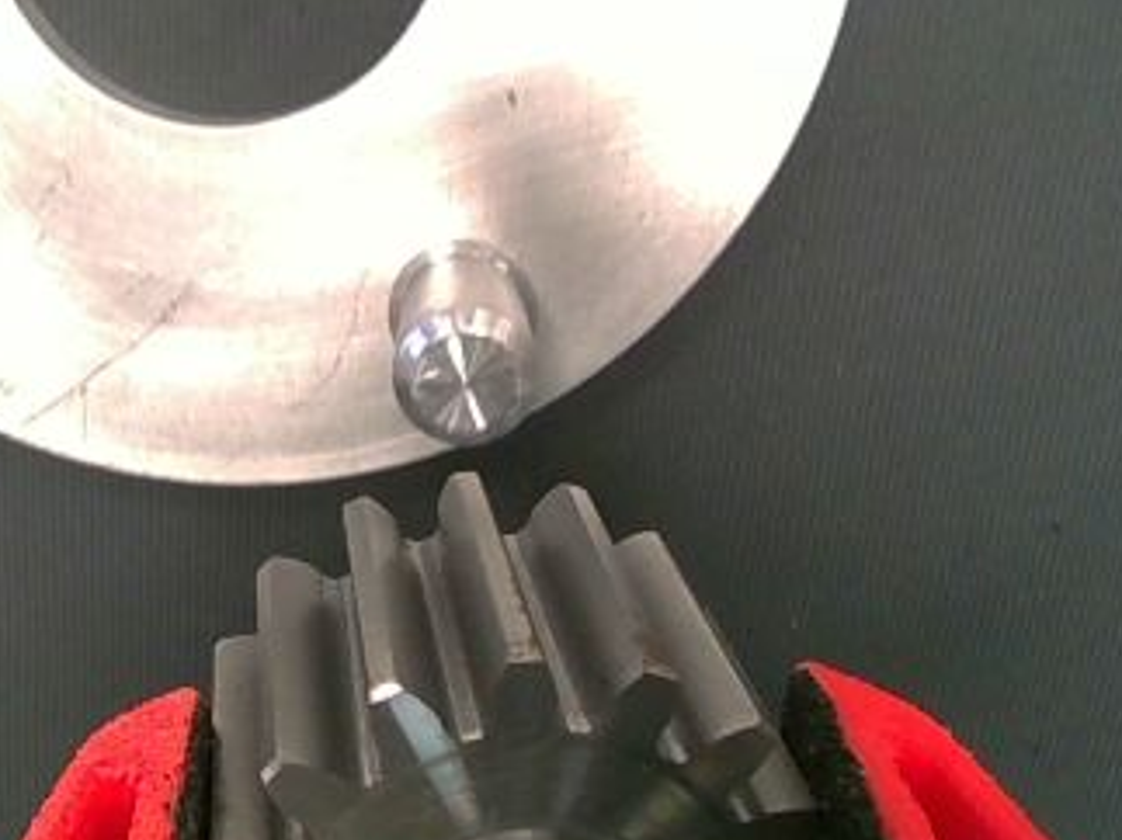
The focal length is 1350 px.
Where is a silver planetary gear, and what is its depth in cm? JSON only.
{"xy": [508, 779], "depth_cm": 8.3}
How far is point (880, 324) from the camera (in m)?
0.161
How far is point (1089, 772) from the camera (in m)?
0.180
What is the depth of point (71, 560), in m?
0.176
